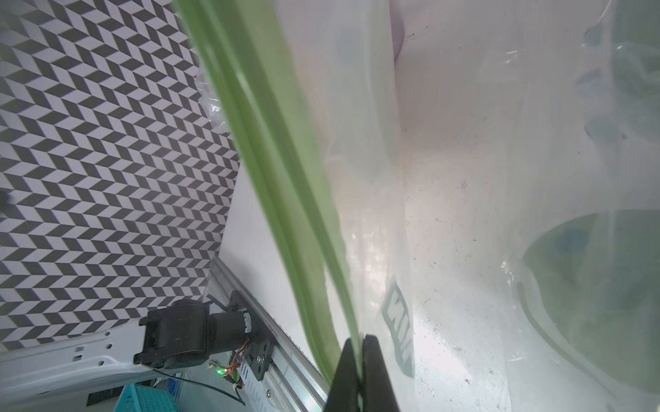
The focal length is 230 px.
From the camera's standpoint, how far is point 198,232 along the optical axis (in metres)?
0.62

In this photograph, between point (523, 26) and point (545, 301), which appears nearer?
point (545, 301)

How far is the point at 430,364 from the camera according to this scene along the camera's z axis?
19.8 cm

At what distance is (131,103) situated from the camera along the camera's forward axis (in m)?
0.48

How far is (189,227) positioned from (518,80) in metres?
0.69

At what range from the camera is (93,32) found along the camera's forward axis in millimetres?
428

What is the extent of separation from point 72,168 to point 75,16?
0.25 m

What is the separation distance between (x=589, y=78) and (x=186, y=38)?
689 millimetres

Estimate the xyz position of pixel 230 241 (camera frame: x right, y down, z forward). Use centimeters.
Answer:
(-25.7, 6.4, 53.9)

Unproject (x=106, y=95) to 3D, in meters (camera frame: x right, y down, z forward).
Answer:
(-0.460, -0.215, 0.453)

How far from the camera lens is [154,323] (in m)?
0.32

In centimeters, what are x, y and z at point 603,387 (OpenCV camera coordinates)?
(15.4, 9.6, 13.4)

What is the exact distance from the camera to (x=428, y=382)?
0.20 m

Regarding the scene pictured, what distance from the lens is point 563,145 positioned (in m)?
0.16

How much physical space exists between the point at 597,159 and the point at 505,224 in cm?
6.4

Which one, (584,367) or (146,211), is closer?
(584,367)

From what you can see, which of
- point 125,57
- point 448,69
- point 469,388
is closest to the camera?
point 469,388

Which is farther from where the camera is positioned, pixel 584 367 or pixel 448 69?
pixel 448 69

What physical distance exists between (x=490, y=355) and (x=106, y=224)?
2.278ft

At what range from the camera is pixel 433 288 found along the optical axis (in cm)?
20.6

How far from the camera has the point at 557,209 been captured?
16.0 centimetres

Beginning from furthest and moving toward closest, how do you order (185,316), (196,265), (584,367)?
(196,265)
(185,316)
(584,367)
